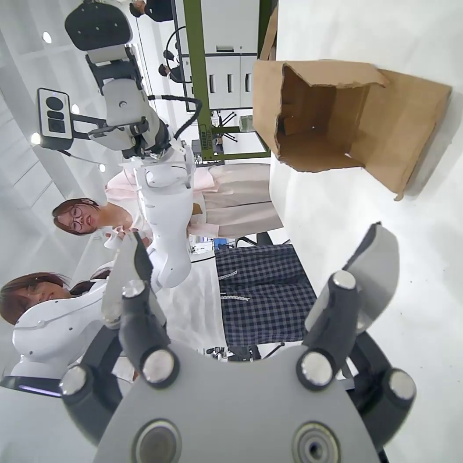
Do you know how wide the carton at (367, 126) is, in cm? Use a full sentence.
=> To fit around the carton at (367, 126), the fingers should spread 9.0 centimeters.
